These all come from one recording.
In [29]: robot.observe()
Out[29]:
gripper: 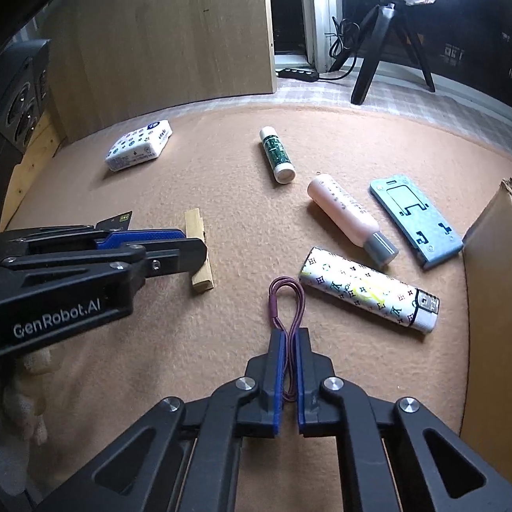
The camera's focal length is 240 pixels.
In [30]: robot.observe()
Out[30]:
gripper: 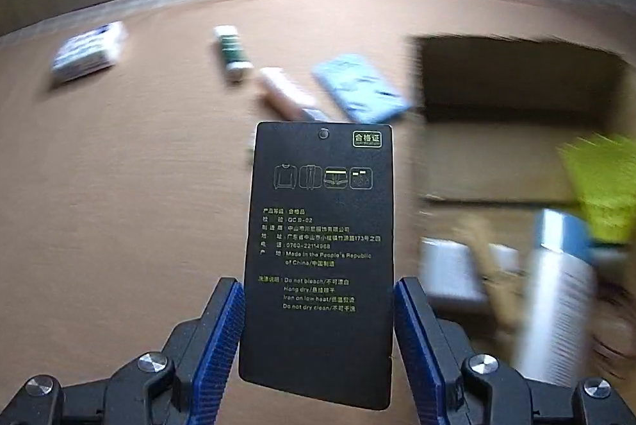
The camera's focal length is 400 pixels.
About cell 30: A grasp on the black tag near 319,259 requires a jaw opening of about 5.0 cm.
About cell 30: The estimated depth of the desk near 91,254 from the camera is 25.2 cm.
